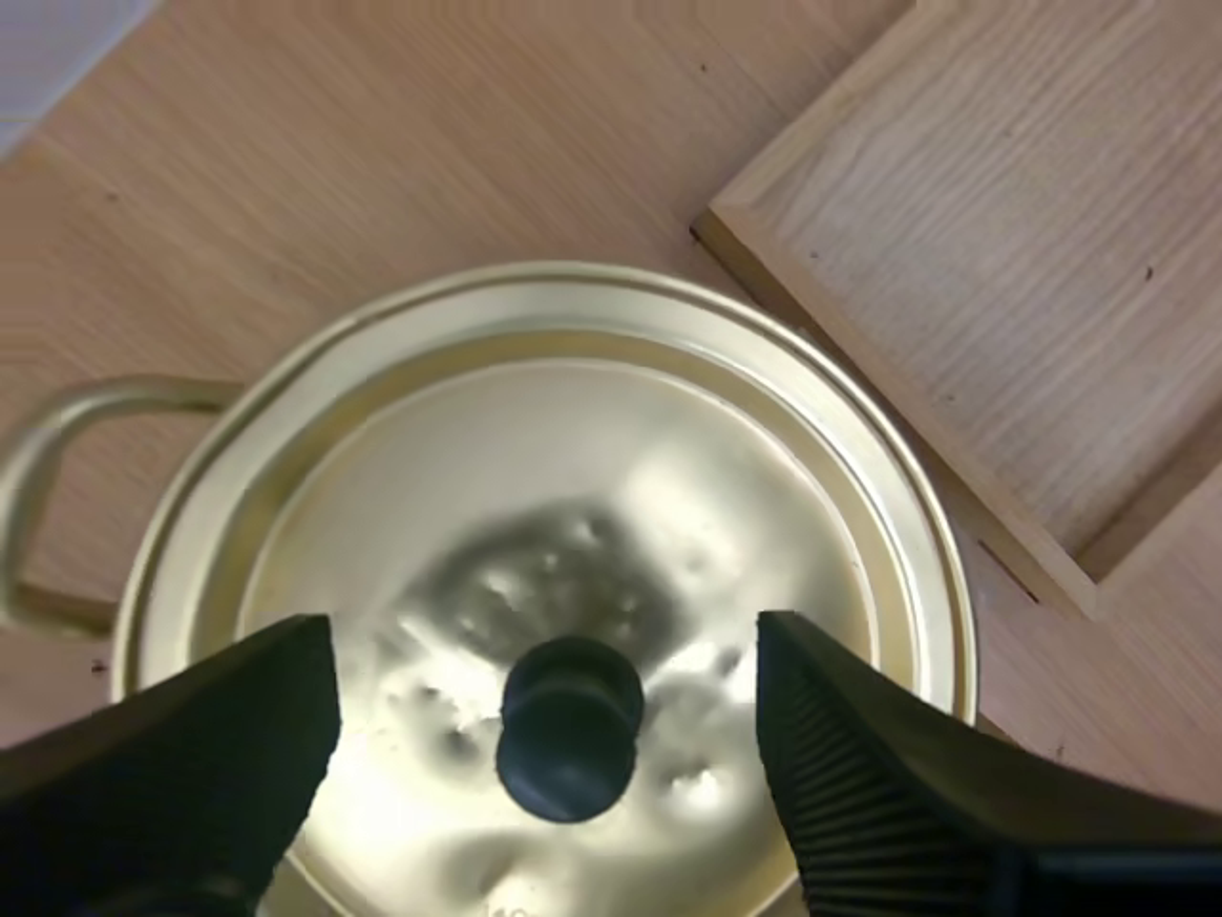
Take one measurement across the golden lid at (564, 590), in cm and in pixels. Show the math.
Actual size ≈ 16.5 cm
Opposite edges: (128, 590), (963, 590)
Size in pixels = 963 - 128 = 835 px
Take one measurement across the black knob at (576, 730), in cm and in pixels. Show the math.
Actual size ≈ 2.1 cm
Opposite edges: (501, 721), (637, 738)
Size in pixels = √((637 - 501)² + (738 - 721)²) = 137 px
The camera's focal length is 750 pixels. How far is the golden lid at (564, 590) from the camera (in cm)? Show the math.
Depth = focal length · actual size / size in pixels = 750 · 16.5 / 835 = 14.8 cm
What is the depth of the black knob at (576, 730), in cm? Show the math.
Depth = focal length · actual size / size in pixels = 750 · 2.1 / 137 = 11.5 cm
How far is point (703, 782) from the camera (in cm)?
15.1
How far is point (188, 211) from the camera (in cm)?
21.0
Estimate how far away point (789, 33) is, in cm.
21.9
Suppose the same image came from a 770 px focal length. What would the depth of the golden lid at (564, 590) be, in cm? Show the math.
Depth = focal length · actual size / size in pixels = 770 · 16.5 / 835 = 15.2 cm
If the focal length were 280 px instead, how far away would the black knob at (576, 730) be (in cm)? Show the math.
Depth = focal length · actual size / size in pixels = 280 · 2.1 / 137 = 4.3 cm
